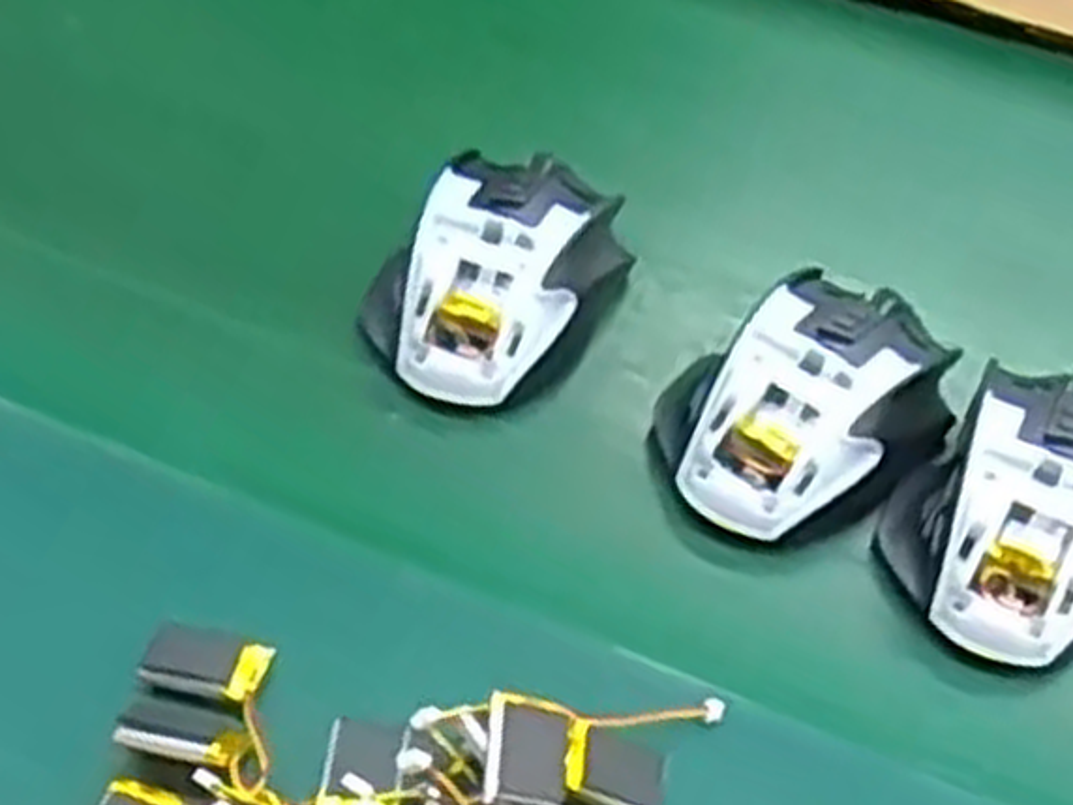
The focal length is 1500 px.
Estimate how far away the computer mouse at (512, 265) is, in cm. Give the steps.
Endpoints: (571, 167), (427, 400)
Physical size ~ 9.3 cm
Apparent size = sqrt((571 - 427)**2 + (400 - 167)**2) = 274 px
Depth = focal length * physical size / apparent size = 1500 * 9.3 / 274 = 50.9 cm
